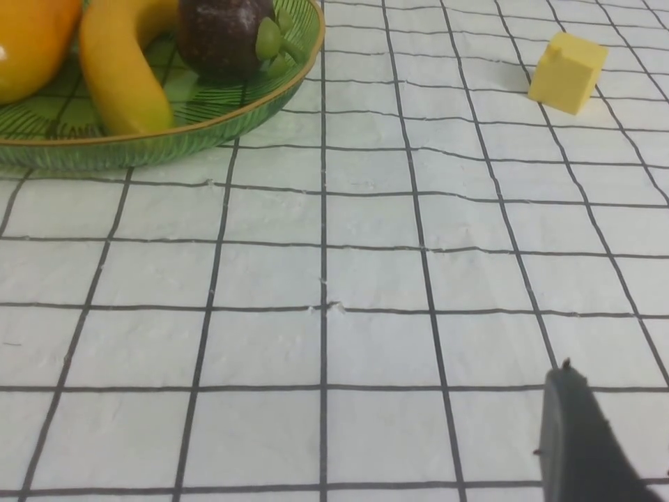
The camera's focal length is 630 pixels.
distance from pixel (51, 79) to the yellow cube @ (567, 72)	30.5 cm
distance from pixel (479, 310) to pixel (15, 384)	18.5 cm
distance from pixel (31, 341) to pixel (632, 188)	30.9 cm
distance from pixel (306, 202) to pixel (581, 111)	20.5 cm
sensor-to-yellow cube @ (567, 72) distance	39.1 cm
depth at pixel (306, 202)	32.3 cm
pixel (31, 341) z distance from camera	25.6 cm
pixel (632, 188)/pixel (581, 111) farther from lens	pixel (581, 111)
